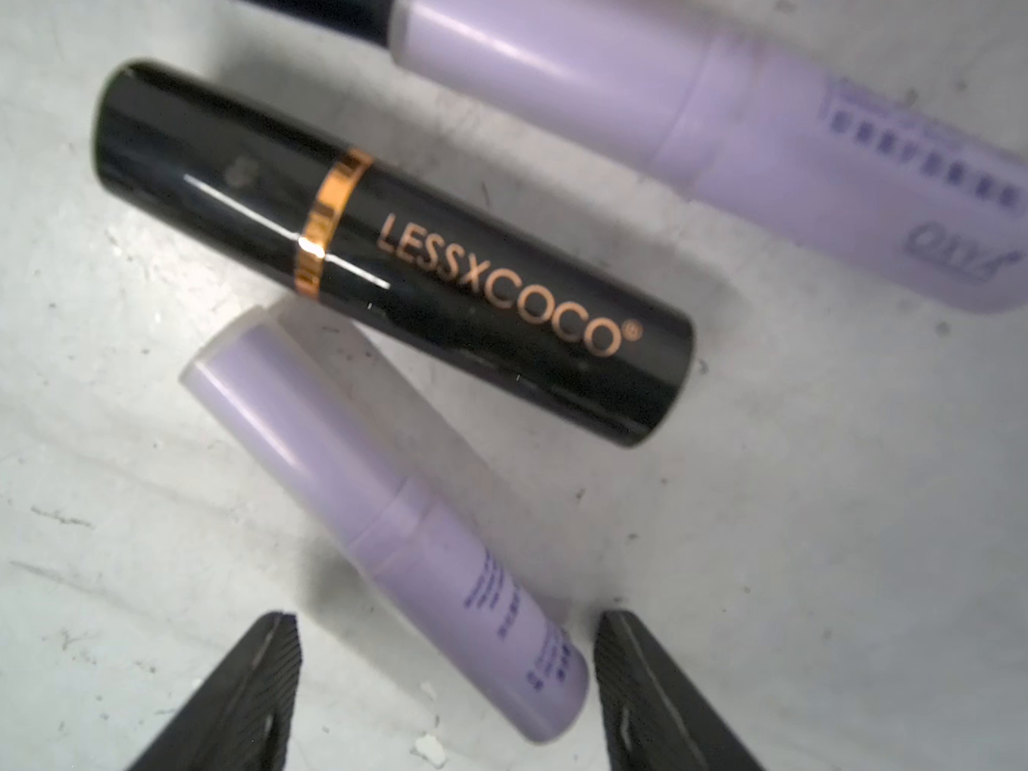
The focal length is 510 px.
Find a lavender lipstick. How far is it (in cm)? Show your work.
Location: (369, 516)
Edges: (217, 338), (575, 717)
Apparent span = sqrt((575 - 217)**2 + (717 - 338)**2) = 521 px
Physical span ~ 8.4 cm
Depth = focal length * physical span / apparent span = 510 * 8.4 / 521 = 8.2 cm
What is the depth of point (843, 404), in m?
0.08
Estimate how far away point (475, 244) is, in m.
0.07
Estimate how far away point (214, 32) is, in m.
0.07
